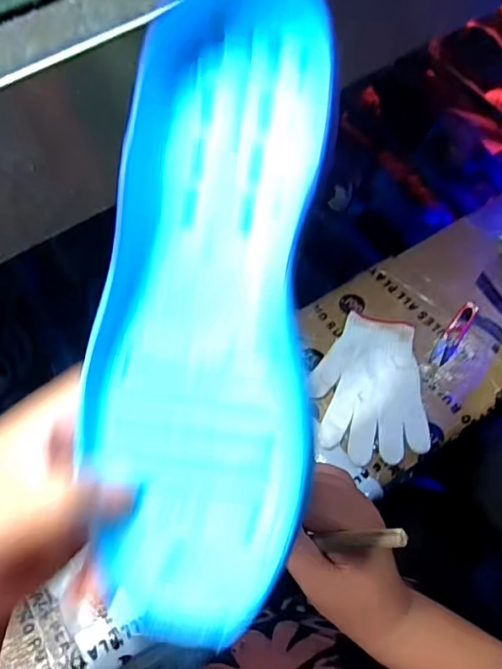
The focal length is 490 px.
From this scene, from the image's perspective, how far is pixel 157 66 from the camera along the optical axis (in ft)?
0.609

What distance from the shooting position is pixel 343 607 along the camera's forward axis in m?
0.294

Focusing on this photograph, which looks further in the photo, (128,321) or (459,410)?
(459,410)

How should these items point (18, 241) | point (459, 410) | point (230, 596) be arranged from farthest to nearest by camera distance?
point (459, 410) > point (18, 241) > point (230, 596)

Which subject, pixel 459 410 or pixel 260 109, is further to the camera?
pixel 459 410

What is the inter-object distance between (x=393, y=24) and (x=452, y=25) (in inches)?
2.62

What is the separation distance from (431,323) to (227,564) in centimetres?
55.8

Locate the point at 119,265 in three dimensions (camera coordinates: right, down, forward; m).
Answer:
(-0.049, -0.023, 0.183)

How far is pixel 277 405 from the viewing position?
0.181 m

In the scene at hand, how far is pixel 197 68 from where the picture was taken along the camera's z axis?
19.9cm

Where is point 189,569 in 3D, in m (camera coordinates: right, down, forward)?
(-0.023, 0.087, 0.167)

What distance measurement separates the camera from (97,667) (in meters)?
0.456

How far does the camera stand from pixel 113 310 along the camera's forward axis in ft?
0.613

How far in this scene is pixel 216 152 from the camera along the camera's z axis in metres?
0.196

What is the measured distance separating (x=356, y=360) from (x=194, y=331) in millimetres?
462

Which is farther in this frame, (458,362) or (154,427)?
(458,362)

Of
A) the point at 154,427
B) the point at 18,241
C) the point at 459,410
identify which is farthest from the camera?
the point at 459,410

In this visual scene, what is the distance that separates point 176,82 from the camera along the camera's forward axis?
19.6 cm

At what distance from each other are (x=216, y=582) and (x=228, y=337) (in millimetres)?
91

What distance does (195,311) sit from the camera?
192 millimetres

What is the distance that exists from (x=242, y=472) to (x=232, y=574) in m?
0.037

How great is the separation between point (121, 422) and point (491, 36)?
123.0 centimetres

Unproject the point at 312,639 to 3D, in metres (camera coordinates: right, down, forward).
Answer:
(0.049, 0.243, 0.357)
